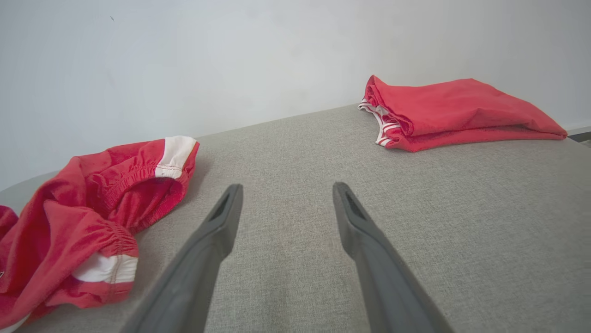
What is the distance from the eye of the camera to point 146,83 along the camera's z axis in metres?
0.535

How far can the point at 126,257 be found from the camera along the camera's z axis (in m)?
0.167

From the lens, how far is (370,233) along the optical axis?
3.15 inches

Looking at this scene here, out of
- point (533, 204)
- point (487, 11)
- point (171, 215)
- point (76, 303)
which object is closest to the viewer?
point (76, 303)

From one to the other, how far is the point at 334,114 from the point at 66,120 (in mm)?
693

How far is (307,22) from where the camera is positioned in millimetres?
489

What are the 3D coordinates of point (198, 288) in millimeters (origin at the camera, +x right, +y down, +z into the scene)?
(-29, 30, 65)

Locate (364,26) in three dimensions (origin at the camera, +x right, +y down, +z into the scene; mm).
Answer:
(152, -352, 499)

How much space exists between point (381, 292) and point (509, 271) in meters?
0.152

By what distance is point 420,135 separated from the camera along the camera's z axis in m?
0.263

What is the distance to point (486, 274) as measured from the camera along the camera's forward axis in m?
0.150

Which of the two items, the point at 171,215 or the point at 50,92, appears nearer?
the point at 171,215

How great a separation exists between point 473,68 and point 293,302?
0.709m

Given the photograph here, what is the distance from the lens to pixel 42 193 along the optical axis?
0.622 feet

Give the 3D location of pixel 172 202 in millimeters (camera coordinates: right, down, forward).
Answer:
(-135, 20, 244)

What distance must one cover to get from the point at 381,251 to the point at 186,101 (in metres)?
0.623

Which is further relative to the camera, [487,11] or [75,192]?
[487,11]

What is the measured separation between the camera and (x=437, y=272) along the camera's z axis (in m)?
0.156

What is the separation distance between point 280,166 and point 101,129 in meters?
0.598

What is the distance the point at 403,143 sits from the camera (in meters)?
0.257

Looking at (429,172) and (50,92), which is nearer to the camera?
(429,172)

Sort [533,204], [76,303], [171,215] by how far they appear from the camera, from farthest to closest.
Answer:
[171,215] > [533,204] > [76,303]

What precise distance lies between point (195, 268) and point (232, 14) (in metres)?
0.570
